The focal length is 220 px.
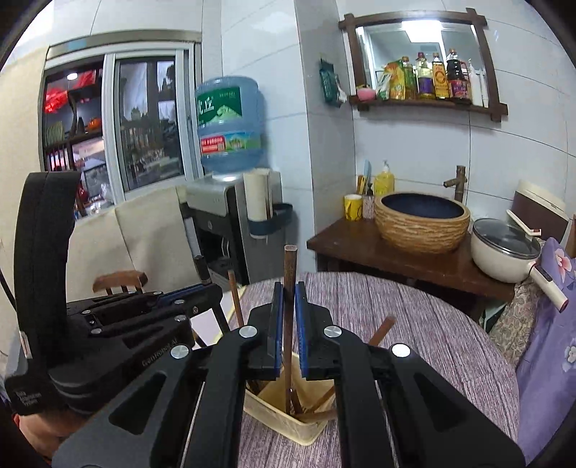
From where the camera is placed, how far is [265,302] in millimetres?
529

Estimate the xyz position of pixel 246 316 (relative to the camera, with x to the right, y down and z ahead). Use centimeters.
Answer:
(-9.7, 19.6, 48.0)

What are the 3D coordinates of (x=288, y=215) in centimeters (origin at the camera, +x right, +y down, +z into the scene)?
(-0.2, -6.6, 84.6)

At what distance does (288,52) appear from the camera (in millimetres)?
640

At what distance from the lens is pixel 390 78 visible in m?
0.710

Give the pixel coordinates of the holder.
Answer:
(284, 421)

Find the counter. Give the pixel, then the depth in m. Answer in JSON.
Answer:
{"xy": [414, 324], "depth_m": 0.398}

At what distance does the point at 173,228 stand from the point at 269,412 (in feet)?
2.973

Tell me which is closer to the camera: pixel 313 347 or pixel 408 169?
pixel 313 347

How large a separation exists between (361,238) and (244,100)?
67.9 cm

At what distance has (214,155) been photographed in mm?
756

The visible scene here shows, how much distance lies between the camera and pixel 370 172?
1.024m

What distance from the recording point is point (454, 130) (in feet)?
2.251

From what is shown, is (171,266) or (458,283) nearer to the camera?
(458,283)

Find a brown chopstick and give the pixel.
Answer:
(290,266)

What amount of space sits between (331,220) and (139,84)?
1.107 meters

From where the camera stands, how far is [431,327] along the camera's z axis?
379 millimetres

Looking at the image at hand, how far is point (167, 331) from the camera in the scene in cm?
8.6

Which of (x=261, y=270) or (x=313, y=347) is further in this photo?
(x=261, y=270)

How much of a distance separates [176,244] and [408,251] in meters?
0.952
